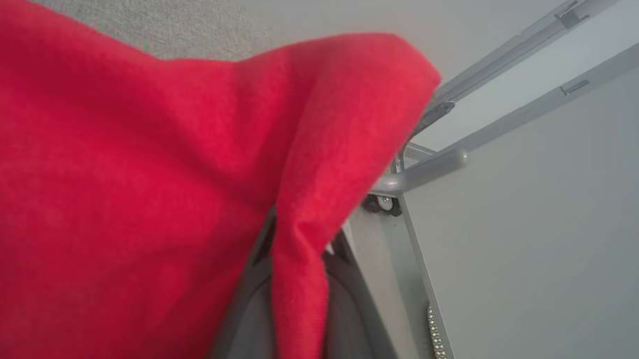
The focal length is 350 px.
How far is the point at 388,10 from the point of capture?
59.4cm

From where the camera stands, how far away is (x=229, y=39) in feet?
0.704

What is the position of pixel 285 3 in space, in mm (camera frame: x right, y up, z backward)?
(-55, 283, -549)

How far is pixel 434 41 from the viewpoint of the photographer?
0.671 metres

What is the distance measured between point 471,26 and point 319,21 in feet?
0.928

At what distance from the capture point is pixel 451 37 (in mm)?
666

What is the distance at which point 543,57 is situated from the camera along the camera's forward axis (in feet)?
2.372

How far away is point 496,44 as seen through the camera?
700mm

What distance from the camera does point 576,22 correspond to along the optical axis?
0.643 meters

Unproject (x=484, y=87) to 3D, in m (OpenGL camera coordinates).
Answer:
(0.364, 0.205, -0.788)

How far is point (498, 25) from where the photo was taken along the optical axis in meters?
0.654
